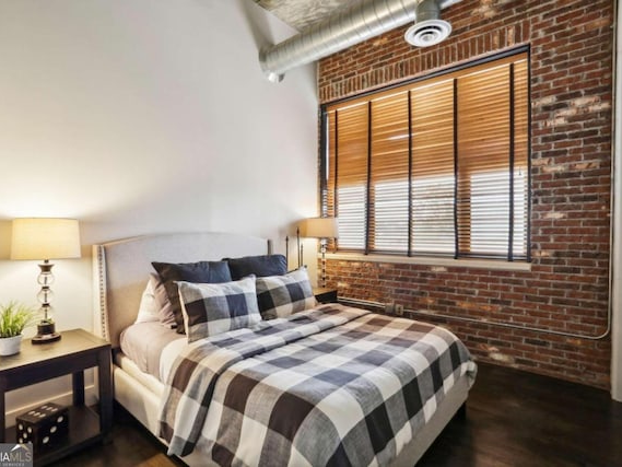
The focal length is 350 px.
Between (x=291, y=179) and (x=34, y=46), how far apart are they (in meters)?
2.44

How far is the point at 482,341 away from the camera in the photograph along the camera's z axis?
126 inches

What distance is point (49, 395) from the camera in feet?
7.60

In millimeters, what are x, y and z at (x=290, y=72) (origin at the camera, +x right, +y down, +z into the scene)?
(-238, -1849, 4021)

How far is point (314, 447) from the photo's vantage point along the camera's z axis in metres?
1.21

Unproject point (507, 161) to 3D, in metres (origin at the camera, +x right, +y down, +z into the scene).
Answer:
(1.74, -0.64, 3.08)

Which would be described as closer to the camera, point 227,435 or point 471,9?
point 227,435

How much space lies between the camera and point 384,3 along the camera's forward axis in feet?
9.20

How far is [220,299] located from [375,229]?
229 cm

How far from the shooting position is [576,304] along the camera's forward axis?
9.05 ft

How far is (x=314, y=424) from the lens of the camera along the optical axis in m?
1.26

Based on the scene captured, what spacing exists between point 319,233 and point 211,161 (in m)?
1.34

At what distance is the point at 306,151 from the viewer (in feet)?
13.9

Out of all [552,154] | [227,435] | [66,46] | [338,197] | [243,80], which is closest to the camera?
[227,435]

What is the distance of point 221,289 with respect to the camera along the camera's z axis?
7.32 feet

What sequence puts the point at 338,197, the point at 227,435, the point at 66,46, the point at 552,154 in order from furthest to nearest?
the point at 338,197 → the point at 552,154 → the point at 66,46 → the point at 227,435

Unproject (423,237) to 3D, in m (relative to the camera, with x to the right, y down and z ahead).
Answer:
(1.17, 0.05, 3.61)

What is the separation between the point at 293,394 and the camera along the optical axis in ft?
4.53

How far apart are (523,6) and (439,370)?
10.0 feet

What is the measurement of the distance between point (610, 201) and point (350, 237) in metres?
2.41

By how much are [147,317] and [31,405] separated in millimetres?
828

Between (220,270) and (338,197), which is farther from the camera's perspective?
(338,197)

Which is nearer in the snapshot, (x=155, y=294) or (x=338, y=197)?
(x=155, y=294)
